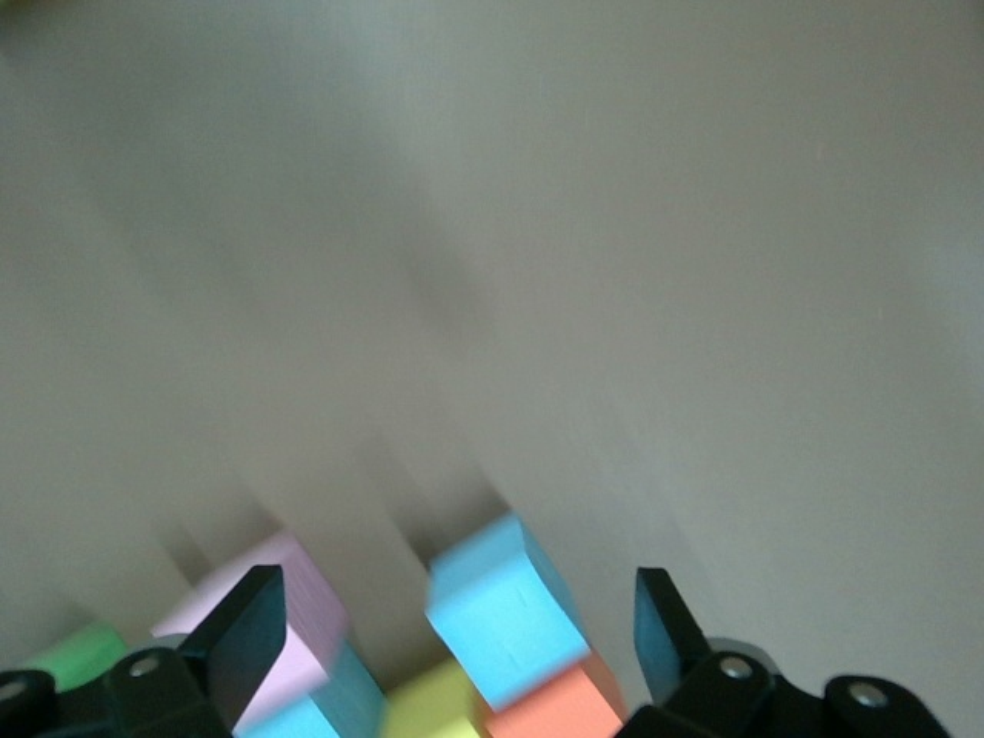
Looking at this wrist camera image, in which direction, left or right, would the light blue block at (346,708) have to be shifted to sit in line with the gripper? Right.
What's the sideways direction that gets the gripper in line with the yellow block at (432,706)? Left.
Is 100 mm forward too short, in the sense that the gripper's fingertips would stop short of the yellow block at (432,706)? Yes.
